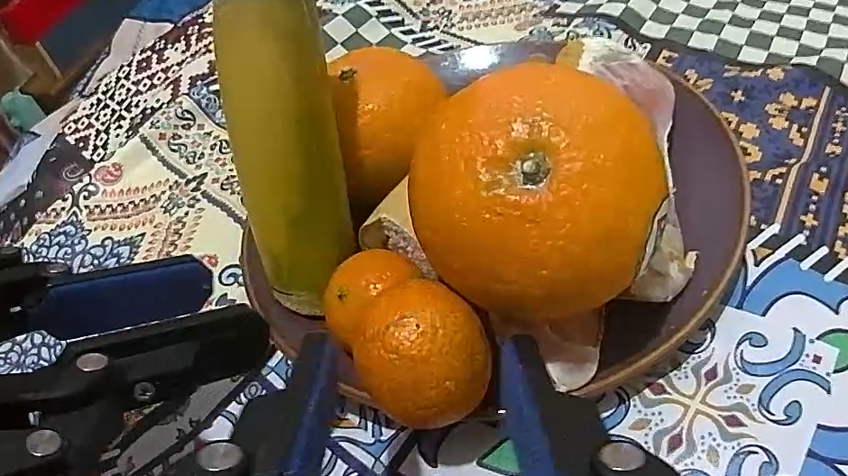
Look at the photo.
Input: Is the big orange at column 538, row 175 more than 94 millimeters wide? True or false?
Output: False.
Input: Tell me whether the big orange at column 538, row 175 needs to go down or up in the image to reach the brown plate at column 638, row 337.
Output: down
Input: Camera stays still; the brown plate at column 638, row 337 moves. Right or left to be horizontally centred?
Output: left
